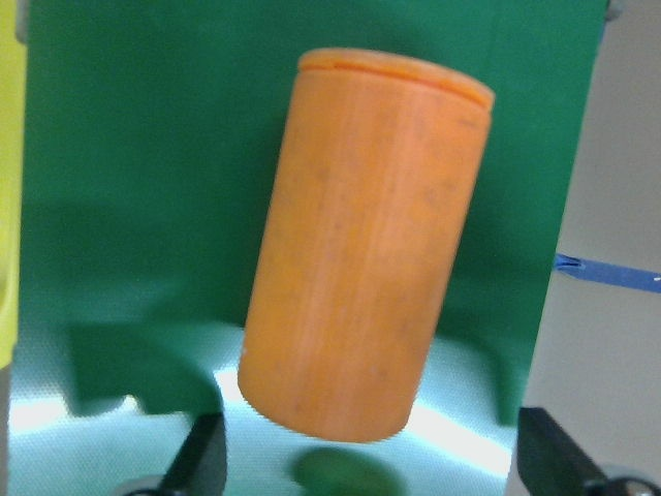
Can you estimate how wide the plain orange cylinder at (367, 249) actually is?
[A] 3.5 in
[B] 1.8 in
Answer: B
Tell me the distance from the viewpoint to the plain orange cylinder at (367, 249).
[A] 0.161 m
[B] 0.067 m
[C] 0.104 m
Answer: C
